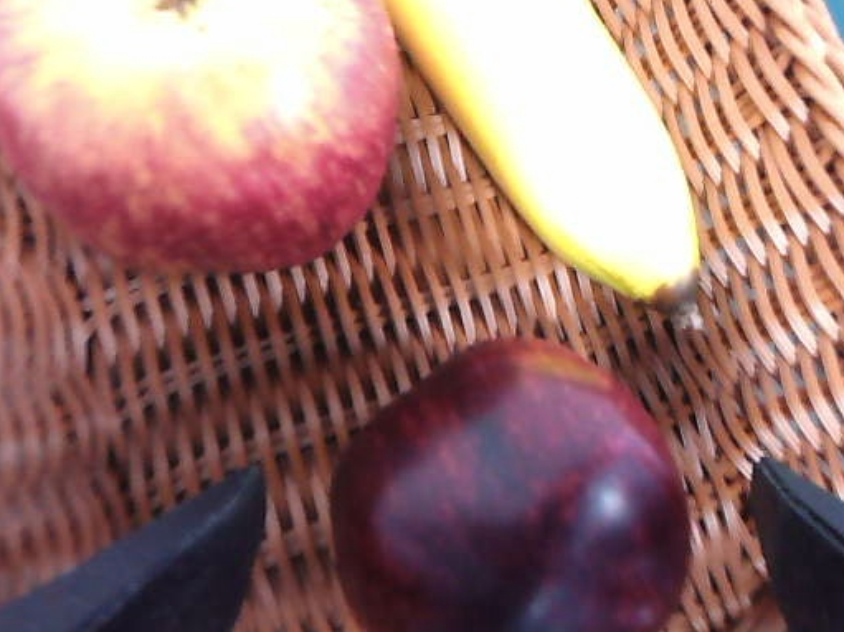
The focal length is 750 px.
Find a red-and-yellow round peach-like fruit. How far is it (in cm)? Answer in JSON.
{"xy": [182, 80], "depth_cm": 11.2}
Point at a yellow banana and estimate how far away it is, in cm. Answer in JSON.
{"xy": [524, 104], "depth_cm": 15.1}
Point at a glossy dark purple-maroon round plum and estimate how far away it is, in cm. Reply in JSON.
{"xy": [511, 518], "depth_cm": 10.6}
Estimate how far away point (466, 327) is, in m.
0.177
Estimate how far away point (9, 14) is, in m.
0.113
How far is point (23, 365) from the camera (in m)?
0.146
